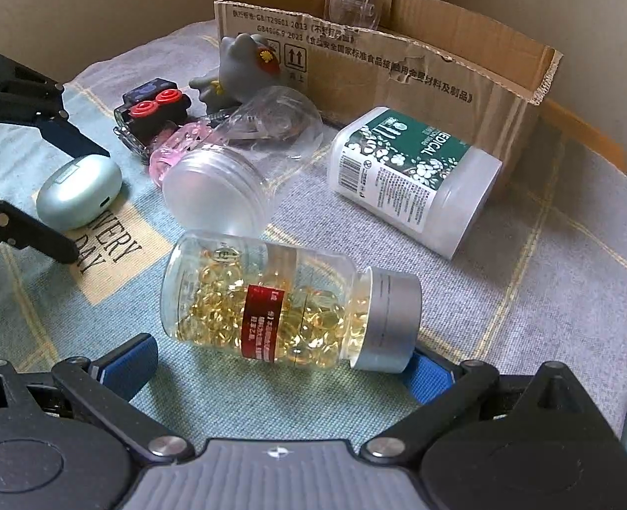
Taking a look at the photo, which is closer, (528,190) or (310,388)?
(310,388)

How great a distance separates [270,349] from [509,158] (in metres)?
0.168

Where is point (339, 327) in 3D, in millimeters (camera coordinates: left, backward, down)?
(-9, -129, 25)

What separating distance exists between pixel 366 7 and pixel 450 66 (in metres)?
0.202

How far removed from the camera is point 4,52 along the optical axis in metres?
0.360

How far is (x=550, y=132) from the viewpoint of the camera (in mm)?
306

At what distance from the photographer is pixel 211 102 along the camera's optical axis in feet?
0.817

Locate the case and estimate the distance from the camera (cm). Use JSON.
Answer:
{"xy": [79, 193], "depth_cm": 17.5}

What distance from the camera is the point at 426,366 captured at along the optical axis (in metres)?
0.112

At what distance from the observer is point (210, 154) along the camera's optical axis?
0.493 feet

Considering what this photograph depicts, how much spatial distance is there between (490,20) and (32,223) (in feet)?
1.490

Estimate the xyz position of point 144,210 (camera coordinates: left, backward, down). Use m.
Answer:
(0.096, -0.195, -0.025)

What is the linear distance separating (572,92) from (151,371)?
98.3cm

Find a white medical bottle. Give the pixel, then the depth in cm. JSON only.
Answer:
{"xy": [409, 181], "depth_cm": 17.1}

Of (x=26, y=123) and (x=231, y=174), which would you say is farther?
(x=26, y=123)

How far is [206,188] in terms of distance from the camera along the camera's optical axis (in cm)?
15.3

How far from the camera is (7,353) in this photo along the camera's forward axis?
0.432 feet

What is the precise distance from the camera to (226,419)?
0.434 ft

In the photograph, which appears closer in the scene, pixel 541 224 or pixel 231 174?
pixel 231 174
